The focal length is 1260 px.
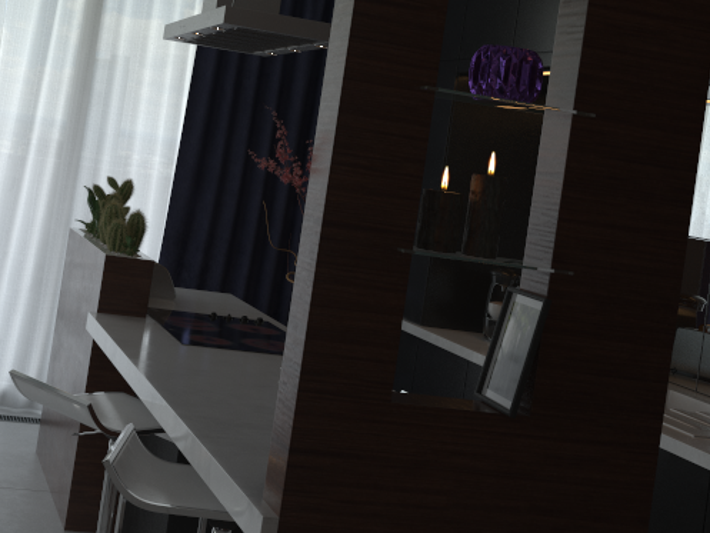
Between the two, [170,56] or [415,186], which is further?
[170,56]

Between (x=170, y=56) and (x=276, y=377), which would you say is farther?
(x=170, y=56)

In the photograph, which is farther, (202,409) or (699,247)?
(699,247)

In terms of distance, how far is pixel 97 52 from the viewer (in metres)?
6.00

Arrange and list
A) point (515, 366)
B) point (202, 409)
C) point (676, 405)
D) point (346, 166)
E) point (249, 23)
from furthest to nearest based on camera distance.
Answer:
1. point (676, 405)
2. point (249, 23)
3. point (202, 409)
4. point (515, 366)
5. point (346, 166)

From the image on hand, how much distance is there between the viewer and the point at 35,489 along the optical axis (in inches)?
191

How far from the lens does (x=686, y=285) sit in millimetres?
4988

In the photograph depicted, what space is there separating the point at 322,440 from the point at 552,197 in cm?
62

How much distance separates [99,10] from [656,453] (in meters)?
4.15

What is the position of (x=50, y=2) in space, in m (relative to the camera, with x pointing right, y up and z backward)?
(-1.44, 1.25, -5.81)

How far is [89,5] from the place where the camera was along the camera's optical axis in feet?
19.4

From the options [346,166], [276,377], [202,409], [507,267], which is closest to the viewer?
[346,166]

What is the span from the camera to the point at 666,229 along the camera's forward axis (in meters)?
2.46

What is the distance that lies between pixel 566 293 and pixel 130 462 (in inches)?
41.4

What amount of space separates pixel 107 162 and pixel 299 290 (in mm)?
3985

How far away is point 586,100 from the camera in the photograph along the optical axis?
2.38m

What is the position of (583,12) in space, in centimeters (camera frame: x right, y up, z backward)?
(42, 47, -237)

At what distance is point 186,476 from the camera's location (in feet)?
9.61

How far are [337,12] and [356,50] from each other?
0.11 meters

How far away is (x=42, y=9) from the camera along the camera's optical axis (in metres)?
5.85

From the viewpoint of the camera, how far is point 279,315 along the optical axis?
6.40m

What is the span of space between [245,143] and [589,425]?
156 inches

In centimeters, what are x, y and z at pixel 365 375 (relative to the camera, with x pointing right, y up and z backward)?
(2, -19, -229)
